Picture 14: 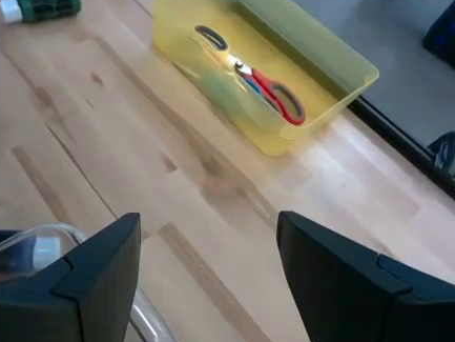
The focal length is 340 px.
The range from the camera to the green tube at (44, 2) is 40.6 centimetres.
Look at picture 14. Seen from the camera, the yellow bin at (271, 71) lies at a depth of 50.5 centimetres.
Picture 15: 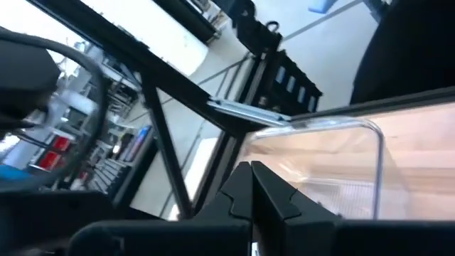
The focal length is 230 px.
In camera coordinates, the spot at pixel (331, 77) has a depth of 162.6 centimetres.
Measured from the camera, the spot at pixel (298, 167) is 33.4 centimetres away.
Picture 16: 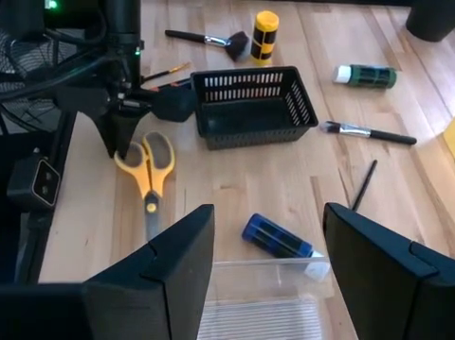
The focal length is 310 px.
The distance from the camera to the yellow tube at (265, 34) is 43.3 centimetres.
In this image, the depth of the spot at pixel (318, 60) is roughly 53.4 centimetres.
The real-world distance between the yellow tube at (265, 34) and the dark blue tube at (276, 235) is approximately 28.1 centimetres.
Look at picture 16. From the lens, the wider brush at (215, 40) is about 53.5 centimetres away.
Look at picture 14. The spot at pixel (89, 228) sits 30.3 centimetres from the camera.
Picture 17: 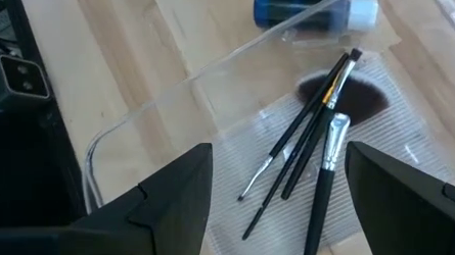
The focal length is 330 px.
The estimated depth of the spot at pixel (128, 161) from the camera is 32.7 centimetres.
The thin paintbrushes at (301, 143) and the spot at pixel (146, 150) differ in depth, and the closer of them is the thin paintbrushes at (301, 143).
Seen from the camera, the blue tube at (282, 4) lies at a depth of 26.5 centimetres.
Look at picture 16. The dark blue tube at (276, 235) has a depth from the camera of 33.9 centimetres.
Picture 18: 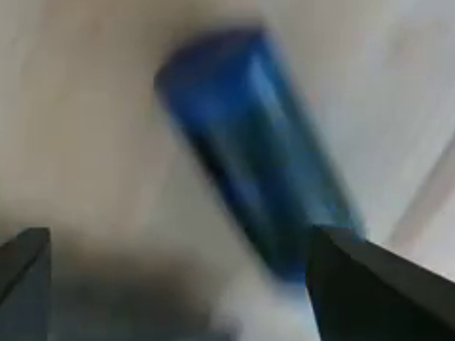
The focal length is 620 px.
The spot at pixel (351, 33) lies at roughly 19.0 centimetres from the camera.
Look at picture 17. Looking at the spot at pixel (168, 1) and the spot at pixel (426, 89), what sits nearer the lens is the spot at pixel (426, 89).
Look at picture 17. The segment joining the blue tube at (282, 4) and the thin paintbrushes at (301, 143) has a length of 11.5 centimetres.
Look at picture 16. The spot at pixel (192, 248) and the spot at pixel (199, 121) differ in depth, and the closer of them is the spot at pixel (192, 248).
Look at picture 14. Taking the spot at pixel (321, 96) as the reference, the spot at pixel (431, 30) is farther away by 206.1 centimetres.
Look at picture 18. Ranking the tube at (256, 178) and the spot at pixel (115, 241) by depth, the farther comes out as the spot at pixel (115, 241).
